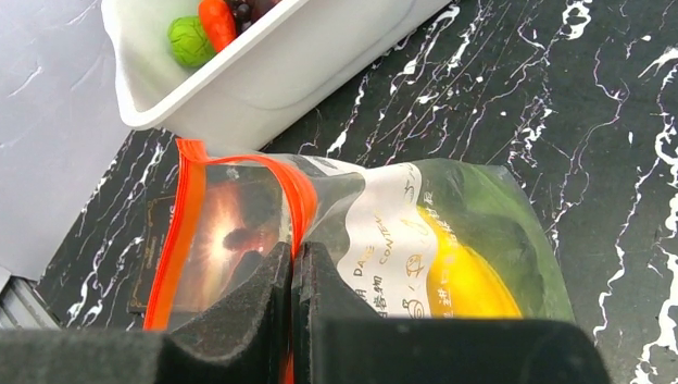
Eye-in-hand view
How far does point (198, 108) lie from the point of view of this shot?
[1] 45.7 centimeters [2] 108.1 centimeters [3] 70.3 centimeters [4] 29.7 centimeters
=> 1
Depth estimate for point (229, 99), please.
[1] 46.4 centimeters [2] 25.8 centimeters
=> 1
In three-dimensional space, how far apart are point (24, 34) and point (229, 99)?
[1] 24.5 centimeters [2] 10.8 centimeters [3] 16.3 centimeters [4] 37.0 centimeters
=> 4
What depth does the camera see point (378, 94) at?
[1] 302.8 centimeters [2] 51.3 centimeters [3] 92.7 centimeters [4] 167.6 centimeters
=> 2
